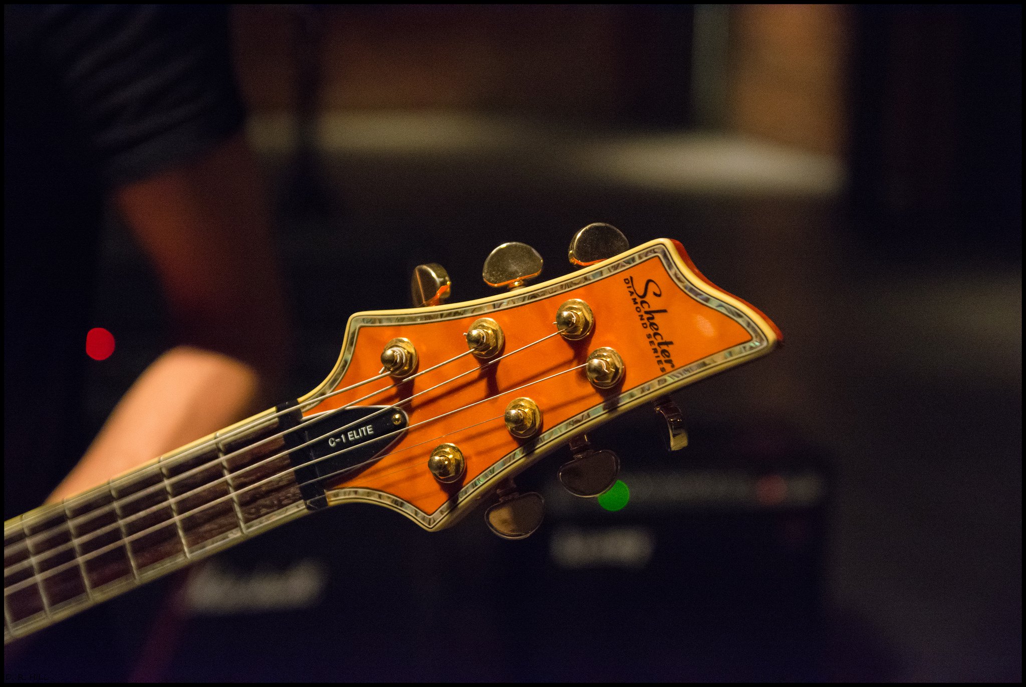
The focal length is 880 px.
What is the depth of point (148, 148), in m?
0.528
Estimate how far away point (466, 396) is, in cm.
37.2
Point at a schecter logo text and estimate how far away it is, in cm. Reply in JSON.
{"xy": [652, 320], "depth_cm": 33.5}
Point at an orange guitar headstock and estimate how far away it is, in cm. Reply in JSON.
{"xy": [516, 377], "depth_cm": 36.3}
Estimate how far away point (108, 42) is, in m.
0.519
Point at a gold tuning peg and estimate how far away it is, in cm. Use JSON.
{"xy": [596, 243], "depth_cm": 34.9}
